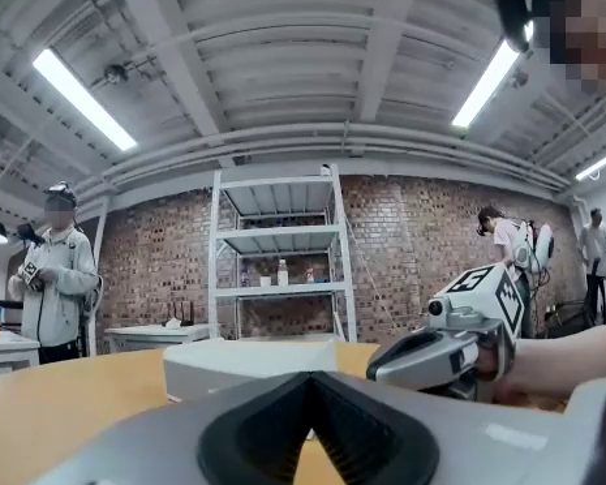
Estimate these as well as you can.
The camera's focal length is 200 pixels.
**Question:** I wonder if the surface at (342, 353) is further away from the camera than the box @ (249, 367). Yes or no?
**Answer:** yes

**Question:** Which of the surface at (276, 202) and the surface at (250, 188) is the camera farther from?
**Answer:** surface at (276, 202)

**Question:** Is distance camera to the surface at (428, 193) smaller than 2.9 m? Yes or no?
**Answer:** yes

**Question:** Where along the depth axis is the surface at (180, 211), counting from the camera? Answer in m. Number only.
**Answer:** 2.21

